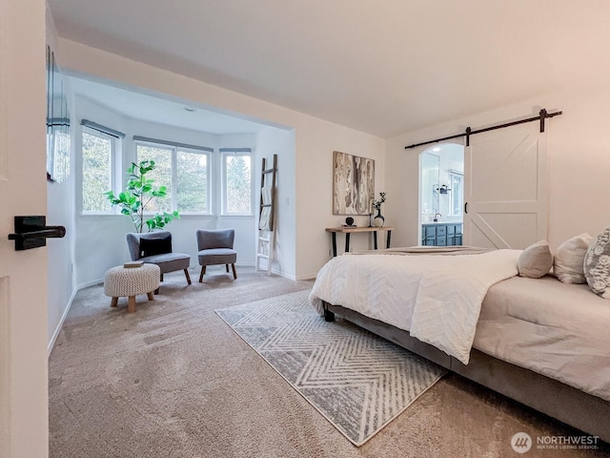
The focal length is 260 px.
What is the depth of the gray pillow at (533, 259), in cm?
151.2
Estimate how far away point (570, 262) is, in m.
1.44
